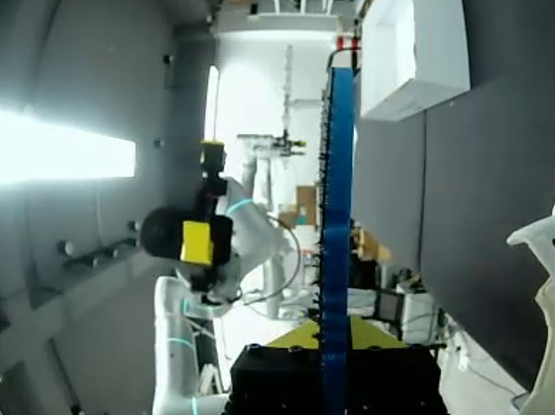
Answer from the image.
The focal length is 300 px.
Point x=425, y=244 has a depth from the camera of 1.9 feet.
Point x=174, y=171 lies at roughly 15.9 feet from the camera.
Along the camera's viewing axis, point x=310, y=3 is 14.4 feet out.
